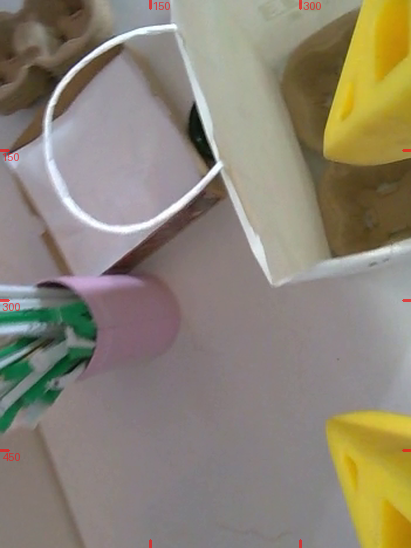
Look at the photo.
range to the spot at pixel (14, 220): 65.5 centimetres
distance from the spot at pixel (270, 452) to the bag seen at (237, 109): 36.2 centimetres
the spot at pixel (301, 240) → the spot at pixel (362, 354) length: 17.8 centimetres
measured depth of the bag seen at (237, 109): 29.9 centimetres
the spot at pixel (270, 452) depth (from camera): 49.7 centimetres
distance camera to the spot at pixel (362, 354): 45.6 centimetres
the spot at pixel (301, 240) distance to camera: 33.8 centimetres
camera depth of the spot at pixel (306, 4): 37.3 centimetres
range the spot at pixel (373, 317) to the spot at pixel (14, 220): 49.7 centimetres
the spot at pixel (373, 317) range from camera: 45.3 centimetres
